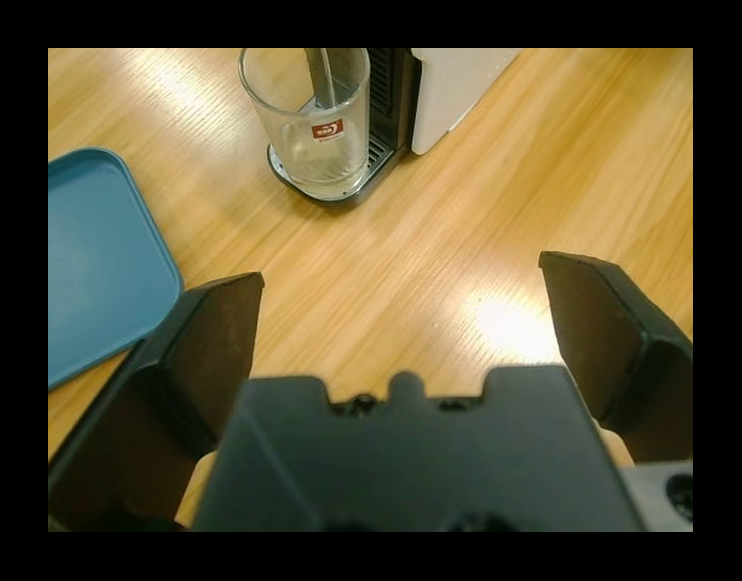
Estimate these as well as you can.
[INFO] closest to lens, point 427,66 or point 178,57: point 427,66
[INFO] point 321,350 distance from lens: 27 cm
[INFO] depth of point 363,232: 29 cm
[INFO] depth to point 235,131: 32 cm
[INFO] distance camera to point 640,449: 7 cm
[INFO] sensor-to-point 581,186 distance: 31 cm
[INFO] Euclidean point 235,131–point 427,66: 18 cm
